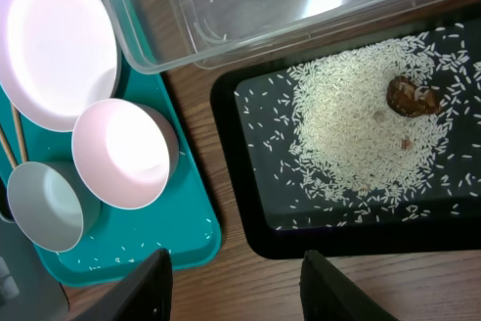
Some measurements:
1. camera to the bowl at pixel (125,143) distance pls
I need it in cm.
36.4
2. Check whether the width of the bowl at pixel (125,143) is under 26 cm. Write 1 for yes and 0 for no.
1
